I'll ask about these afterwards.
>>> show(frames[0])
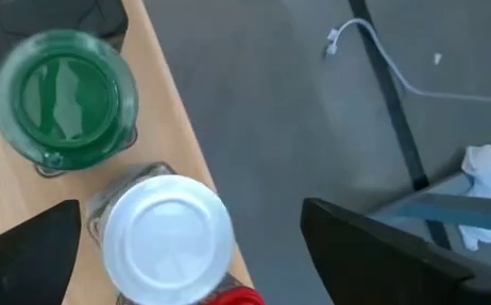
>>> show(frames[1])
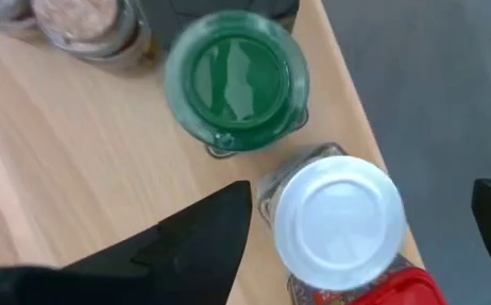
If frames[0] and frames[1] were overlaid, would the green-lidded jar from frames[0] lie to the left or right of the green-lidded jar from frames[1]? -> Left
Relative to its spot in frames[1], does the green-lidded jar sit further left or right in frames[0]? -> Left
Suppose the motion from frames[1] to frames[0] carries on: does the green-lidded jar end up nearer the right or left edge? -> Left
